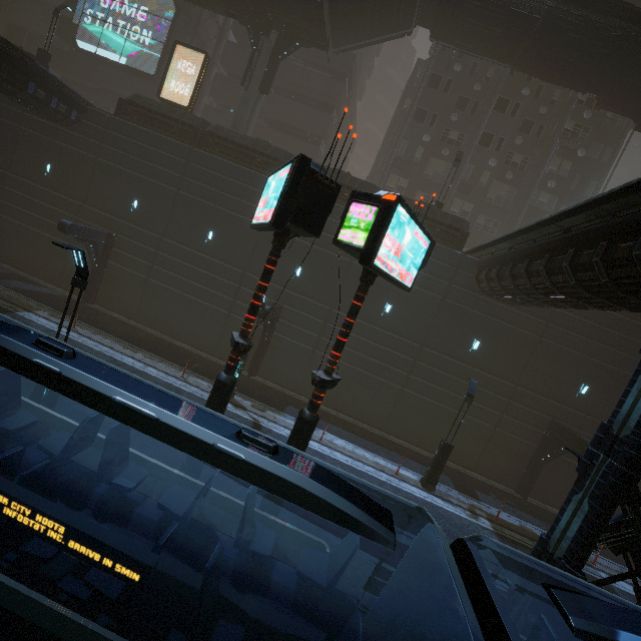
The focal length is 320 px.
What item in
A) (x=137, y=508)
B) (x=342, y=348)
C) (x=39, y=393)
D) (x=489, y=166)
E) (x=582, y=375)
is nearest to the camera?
(x=137, y=508)

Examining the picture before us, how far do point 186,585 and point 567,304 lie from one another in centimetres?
1499

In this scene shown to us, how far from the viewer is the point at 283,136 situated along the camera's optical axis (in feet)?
98.4

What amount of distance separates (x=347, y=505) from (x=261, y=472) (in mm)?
990

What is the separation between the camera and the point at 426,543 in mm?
4363

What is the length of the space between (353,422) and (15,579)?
54.3 ft

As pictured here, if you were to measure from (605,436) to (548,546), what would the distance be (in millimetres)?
2822

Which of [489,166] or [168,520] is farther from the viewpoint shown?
[489,166]

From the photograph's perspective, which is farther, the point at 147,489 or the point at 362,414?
the point at 362,414

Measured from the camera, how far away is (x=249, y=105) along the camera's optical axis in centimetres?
2295

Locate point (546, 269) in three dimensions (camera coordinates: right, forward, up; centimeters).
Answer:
(809, 1148, 181)

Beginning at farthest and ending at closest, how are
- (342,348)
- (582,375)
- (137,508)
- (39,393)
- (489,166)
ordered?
(489,166) > (582,375) > (39,393) > (342,348) > (137,508)

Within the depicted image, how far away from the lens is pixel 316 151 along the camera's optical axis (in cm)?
2978

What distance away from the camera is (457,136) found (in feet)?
95.2

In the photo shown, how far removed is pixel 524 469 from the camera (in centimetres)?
1956

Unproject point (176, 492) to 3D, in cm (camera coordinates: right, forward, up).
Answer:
(-210, 468, -251)

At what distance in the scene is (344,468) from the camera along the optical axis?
1420 cm

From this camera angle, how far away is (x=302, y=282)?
20.2 meters

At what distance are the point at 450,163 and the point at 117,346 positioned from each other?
30.1m

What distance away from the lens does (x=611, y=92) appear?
2141cm

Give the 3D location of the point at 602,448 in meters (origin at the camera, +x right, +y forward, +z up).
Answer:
(6.16, 7.00, -2.79)

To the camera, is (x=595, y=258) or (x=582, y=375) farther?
(x=582, y=375)

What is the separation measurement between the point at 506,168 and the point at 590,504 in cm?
3012
